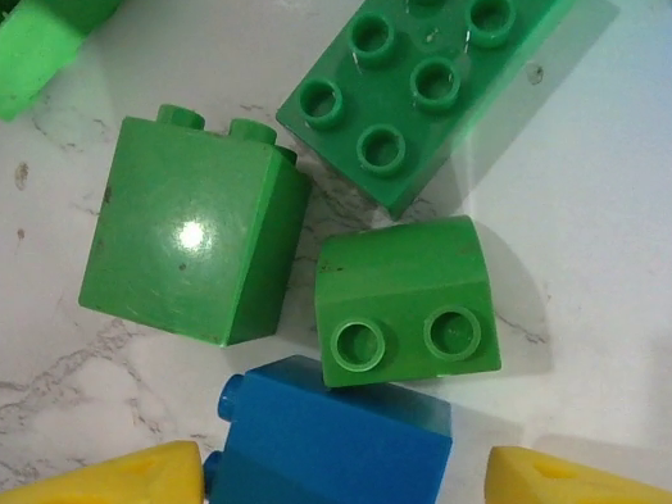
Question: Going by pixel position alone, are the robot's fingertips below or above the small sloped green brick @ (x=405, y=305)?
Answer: below

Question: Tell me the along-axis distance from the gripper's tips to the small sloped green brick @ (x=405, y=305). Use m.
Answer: 0.009 metres

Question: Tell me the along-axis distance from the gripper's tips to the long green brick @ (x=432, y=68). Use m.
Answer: 0.034 metres

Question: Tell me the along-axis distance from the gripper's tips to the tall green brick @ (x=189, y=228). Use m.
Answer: 0.019 metres

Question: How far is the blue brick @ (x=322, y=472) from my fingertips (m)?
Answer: 0.008 metres

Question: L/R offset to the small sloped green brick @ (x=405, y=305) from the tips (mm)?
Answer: right 10 millimetres

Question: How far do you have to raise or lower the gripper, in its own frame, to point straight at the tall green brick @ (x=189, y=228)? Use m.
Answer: up 0.041 metres

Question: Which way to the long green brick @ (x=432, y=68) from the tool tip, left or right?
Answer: right

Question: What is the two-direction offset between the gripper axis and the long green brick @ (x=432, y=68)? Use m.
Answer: right 0.016 metres; up 0.068 metres

